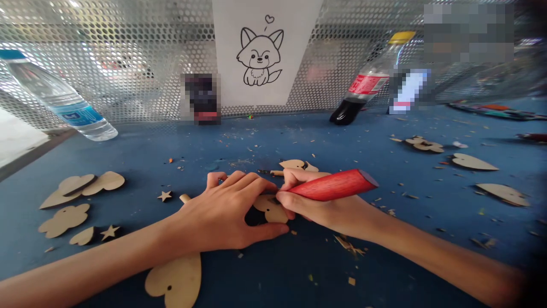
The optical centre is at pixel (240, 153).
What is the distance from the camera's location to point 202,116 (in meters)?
0.43

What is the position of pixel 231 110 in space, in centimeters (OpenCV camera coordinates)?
(-3.0, -18.2, 43.8)

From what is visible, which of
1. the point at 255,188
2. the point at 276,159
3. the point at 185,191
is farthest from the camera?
the point at 276,159

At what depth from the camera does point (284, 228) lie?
0.17 meters

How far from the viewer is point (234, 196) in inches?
6.43

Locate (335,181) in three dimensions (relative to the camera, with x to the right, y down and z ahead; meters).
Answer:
(0.088, 0.034, 0.126)

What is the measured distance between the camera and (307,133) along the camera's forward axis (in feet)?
1.24

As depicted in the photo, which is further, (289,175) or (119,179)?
(119,179)

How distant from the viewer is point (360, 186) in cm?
11.4

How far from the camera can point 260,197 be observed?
211mm

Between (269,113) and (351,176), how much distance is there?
16.17 inches

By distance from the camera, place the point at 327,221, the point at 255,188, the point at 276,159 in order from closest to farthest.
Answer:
the point at 327,221 → the point at 255,188 → the point at 276,159

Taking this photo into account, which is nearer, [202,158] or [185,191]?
[185,191]

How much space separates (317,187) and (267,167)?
13.3 centimetres

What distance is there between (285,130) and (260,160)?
17.3 cm

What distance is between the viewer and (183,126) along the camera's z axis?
41.9 cm

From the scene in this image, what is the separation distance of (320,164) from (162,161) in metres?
0.33

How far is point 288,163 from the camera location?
0.913ft

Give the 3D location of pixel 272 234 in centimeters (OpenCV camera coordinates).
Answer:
(3.8, 12.6, 15.9)

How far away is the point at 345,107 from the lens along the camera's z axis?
0.38 m

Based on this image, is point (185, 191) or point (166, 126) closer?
point (185, 191)

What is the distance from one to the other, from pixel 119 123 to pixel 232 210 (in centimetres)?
51.9

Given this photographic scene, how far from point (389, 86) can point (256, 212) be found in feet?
2.41
